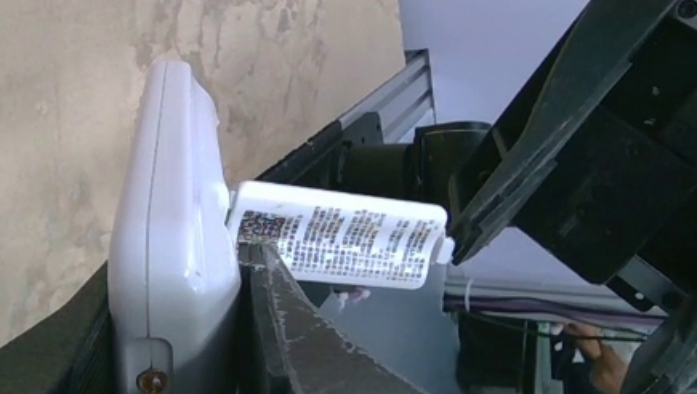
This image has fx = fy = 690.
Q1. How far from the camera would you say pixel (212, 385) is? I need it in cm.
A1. 11.1

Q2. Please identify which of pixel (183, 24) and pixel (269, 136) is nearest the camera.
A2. pixel (183, 24)

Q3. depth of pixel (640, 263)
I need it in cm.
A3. 24.8

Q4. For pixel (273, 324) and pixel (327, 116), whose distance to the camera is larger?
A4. pixel (327, 116)

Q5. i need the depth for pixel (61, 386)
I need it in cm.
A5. 7.4

